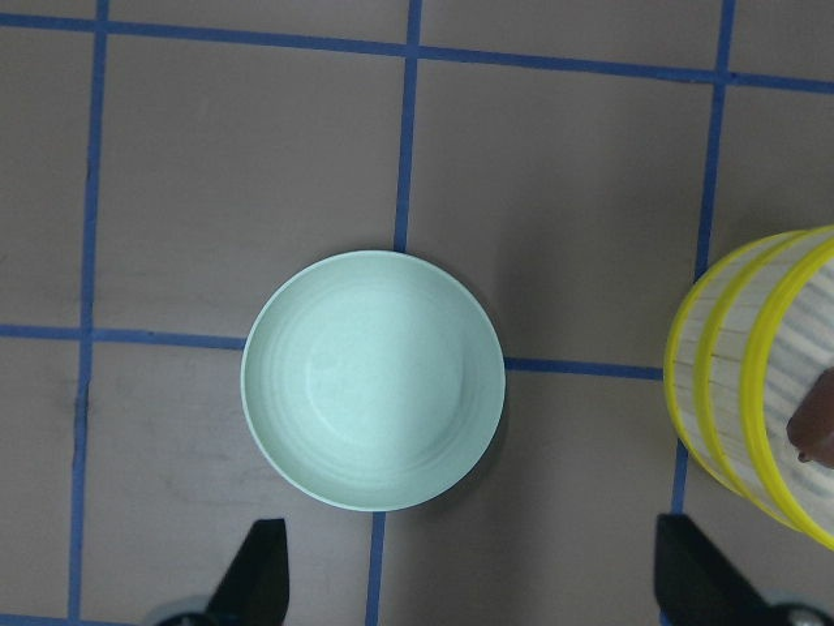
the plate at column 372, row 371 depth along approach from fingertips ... 12.6 inches.
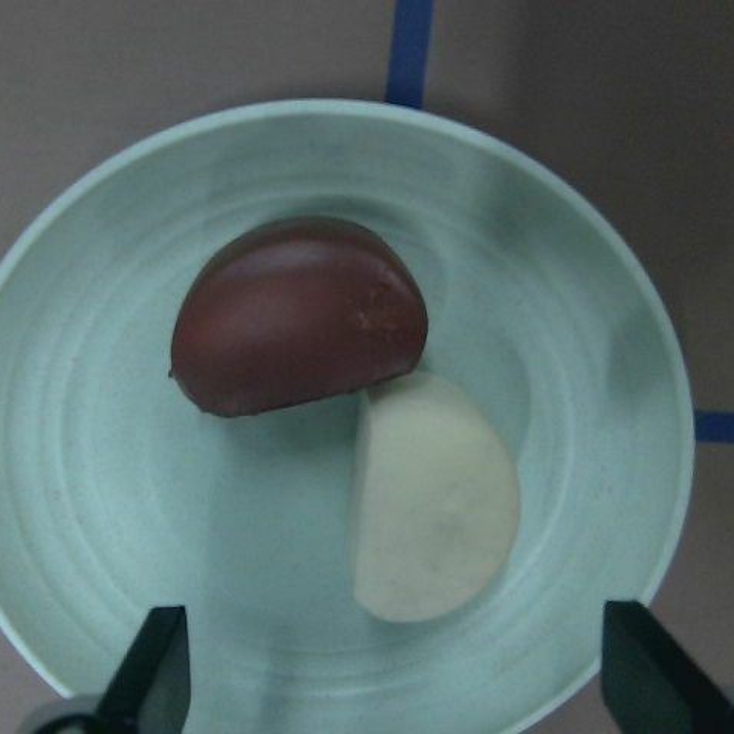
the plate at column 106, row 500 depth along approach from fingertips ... 2.1 inches.
